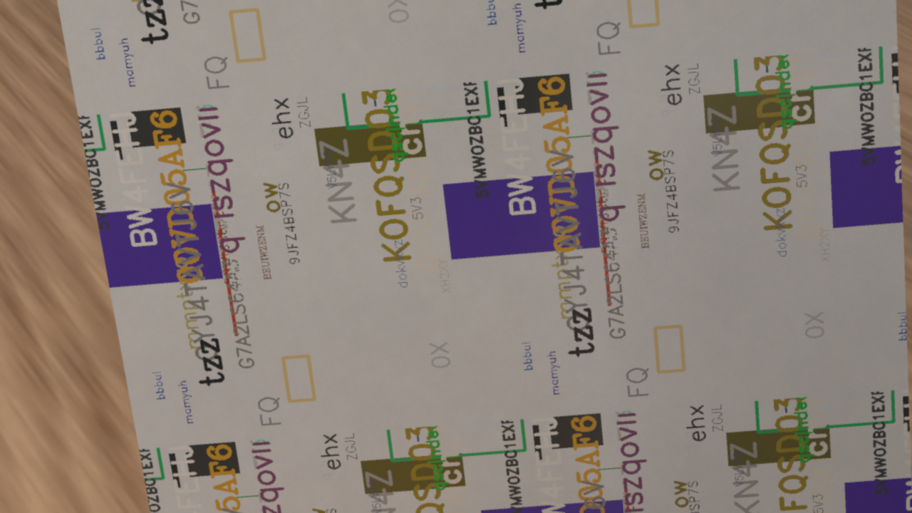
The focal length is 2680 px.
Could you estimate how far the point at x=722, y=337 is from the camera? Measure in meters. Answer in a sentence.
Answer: From the lens, the point at x=722, y=337 is about 0.65 meters away.
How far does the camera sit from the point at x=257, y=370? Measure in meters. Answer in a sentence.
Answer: The point at x=257, y=370 sits 0.66 meters from the camera.
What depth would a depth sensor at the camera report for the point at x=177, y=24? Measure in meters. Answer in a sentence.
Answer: From the lens, the point at x=177, y=24 is about 0.62 meters away.
